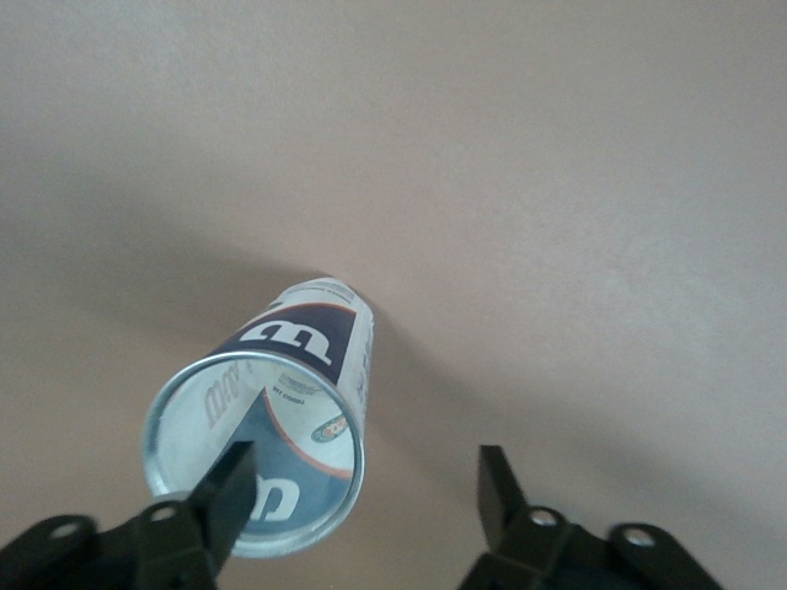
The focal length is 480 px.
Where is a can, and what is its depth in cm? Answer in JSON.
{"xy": [225, 392], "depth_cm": 20.7}
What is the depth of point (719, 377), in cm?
37.7
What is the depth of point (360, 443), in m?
0.169
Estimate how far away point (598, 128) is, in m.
0.342
